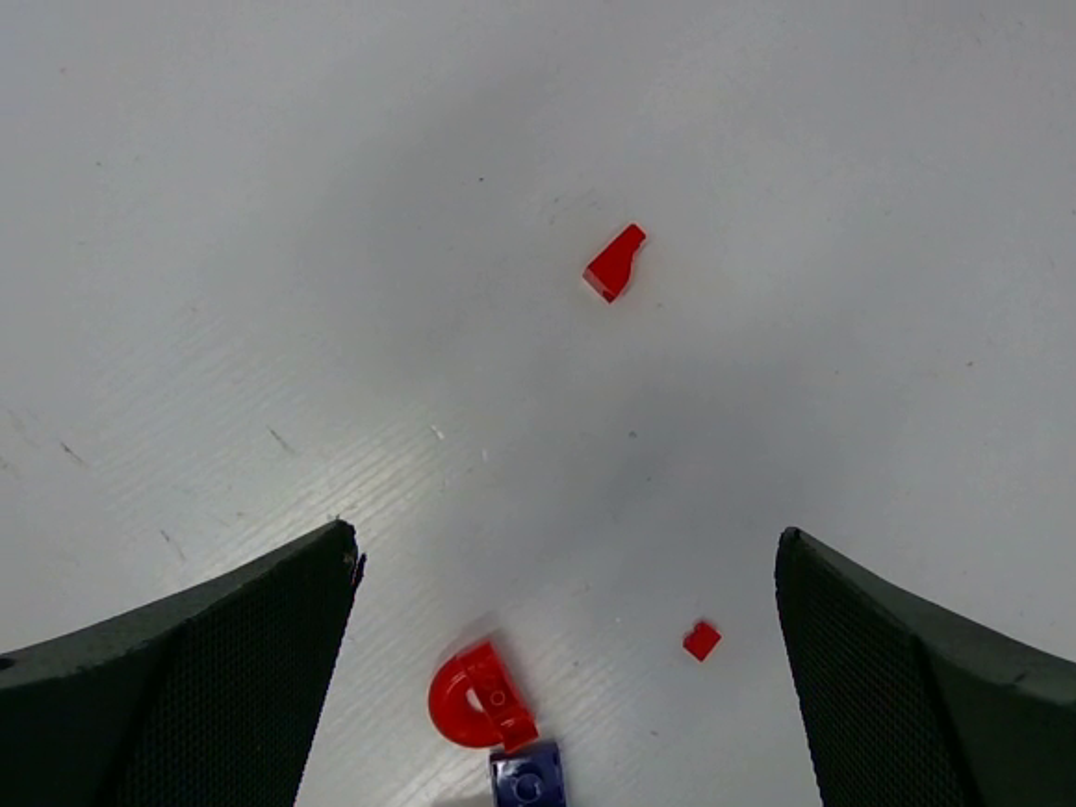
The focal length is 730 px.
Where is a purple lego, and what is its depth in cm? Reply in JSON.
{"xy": [525, 778], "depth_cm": 32.6}
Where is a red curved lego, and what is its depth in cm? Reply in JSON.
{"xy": [501, 718], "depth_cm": 32.0}
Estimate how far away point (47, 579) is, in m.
0.31
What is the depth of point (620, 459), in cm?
34.7
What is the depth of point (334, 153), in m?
0.33
